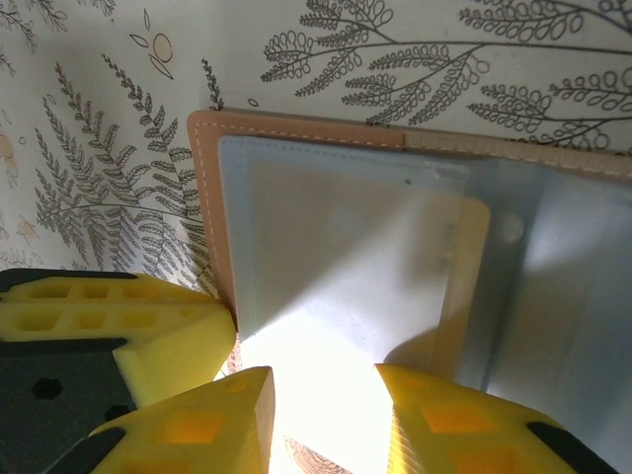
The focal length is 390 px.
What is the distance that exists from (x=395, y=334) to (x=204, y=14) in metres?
0.091

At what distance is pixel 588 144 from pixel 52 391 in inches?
4.82

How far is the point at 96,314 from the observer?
106mm

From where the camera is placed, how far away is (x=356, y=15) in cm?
7.6

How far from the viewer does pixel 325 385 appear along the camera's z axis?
109mm

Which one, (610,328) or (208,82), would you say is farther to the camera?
(208,82)

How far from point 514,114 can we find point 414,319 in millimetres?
46

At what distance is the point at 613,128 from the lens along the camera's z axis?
62 millimetres

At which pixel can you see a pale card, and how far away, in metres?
(347,268), 0.089 metres

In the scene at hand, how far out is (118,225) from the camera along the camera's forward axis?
0.498 feet

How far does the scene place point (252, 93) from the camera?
9.6 cm

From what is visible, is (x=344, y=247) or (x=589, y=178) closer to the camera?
(x=589, y=178)

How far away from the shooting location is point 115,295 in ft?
0.393

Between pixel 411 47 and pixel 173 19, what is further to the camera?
pixel 173 19

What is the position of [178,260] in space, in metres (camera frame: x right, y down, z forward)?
(-0.051, 0.008, 0.139)

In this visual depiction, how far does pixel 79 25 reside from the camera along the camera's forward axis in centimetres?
12.0

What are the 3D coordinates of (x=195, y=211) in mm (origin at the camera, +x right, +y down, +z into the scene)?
(-40, -8, 124)

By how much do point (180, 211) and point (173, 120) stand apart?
0.030 meters
